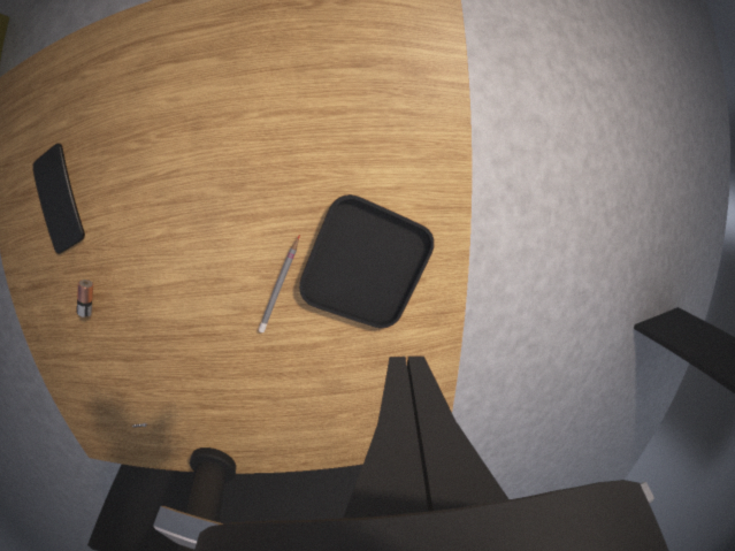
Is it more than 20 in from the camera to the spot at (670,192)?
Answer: Yes
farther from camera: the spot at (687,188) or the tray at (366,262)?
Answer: The spot at (687,188)
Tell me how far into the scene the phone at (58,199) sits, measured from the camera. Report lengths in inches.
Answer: 11.2 in
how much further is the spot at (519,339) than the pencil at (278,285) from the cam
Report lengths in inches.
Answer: 41.0 in
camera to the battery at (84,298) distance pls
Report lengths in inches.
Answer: 12.6 in
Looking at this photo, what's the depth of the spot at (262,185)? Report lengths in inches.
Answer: 13.9 in
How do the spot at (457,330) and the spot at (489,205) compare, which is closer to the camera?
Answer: The spot at (457,330)
